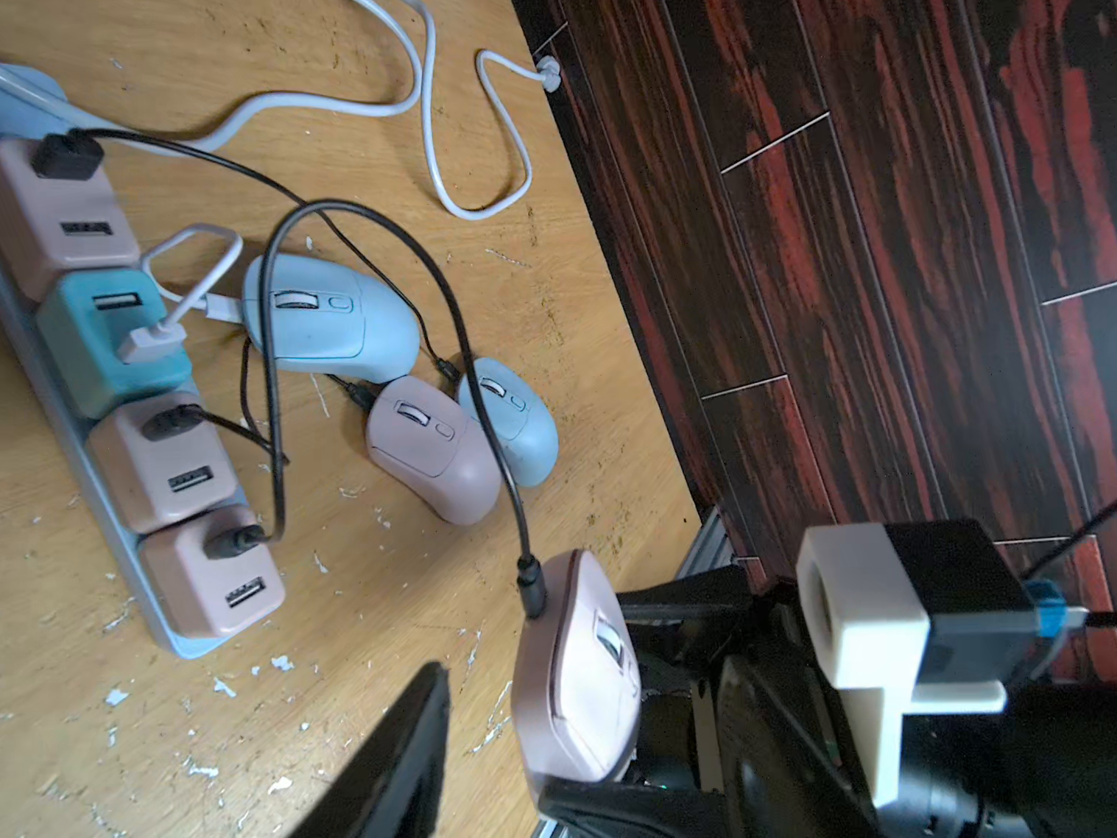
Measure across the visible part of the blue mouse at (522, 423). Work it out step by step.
True size: about 9.6 cm
Endpoints: (495, 360), (546, 477)
Apparent size = sqrt((546 - 495)^2 + (477 - 360)^2) = 128 px
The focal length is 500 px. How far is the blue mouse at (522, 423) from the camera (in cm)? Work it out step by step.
Depth = focal length * true size / apparent size = 500 * 9.6 / 128 = 37.5 cm
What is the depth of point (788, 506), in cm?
62.6
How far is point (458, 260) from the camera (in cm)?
40.1
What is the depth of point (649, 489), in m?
0.562
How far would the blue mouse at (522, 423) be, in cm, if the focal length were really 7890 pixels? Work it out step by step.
Depth = focal length * true size / apparent size = 7890 * 9.6 / 128 = 591.8 cm
